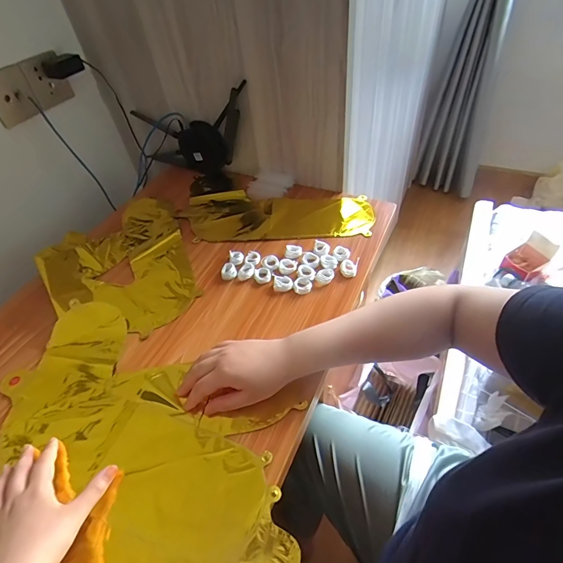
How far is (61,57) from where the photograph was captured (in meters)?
0.723

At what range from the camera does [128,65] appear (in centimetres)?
75.1

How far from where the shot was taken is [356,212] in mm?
708

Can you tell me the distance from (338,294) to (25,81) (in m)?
0.728

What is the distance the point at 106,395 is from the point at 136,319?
0.125m

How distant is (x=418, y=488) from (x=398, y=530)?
0.066 meters

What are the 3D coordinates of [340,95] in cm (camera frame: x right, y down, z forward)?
(10.0, -31.8, 61.6)

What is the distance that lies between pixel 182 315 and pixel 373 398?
54.8cm

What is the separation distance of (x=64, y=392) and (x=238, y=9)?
647 mm

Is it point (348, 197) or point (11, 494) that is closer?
point (11, 494)

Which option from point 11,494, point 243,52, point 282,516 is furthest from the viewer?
point 282,516

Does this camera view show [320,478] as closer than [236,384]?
No

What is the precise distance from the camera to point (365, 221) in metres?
0.683

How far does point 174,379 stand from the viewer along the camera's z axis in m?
0.497

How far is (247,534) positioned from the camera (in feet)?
1.213

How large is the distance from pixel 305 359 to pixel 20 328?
476 millimetres

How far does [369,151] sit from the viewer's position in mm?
1260

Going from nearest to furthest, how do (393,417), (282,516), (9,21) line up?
(9,21)
(282,516)
(393,417)

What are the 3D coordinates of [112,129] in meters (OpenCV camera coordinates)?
(-0.443, -0.398, 0.941)

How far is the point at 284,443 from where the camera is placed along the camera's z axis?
0.427m

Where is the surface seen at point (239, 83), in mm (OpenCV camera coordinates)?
(-79, -370, 672)

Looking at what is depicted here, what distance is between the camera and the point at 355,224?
2.276 ft
